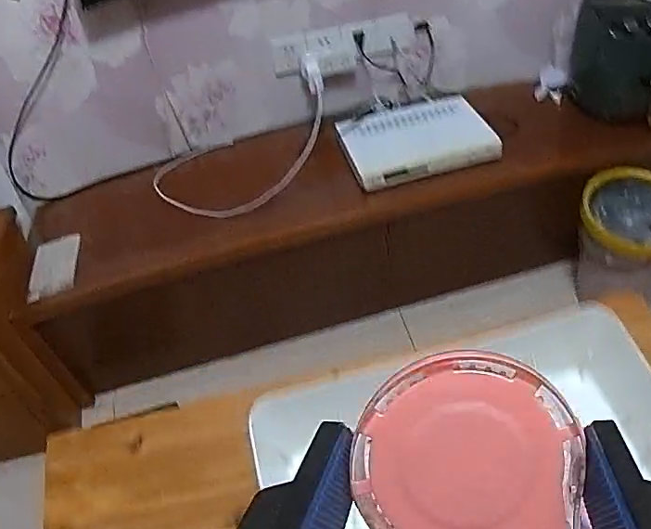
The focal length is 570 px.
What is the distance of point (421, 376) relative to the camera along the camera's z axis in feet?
0.360

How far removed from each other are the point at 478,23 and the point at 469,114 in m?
0.270

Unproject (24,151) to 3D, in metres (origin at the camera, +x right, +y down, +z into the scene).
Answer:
(-0.782, -0.283, 1.293)

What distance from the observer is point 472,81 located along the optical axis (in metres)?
1.424

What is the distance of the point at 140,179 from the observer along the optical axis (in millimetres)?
1373

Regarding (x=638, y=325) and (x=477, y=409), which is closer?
(x=477, y=409)

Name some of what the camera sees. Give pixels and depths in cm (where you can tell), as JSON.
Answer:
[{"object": "wooden table", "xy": [139, 485], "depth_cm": 48.2}, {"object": "clear plastic shell", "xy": [466, 505]}]

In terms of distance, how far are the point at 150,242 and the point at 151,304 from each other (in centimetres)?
13.2

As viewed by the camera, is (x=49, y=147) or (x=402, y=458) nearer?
(x=402, y=458)

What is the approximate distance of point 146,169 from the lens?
1.402 m

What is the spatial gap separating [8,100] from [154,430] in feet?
3.473

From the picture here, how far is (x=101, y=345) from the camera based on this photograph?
4.143ft

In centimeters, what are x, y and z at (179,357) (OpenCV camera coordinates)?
(-36.2, 21.8, 134.8)

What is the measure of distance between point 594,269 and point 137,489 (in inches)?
42.54

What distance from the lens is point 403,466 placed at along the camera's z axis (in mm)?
103

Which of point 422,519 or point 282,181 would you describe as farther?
point 282,181

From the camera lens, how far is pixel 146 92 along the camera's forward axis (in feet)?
4.191

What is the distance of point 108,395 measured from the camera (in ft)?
4.552
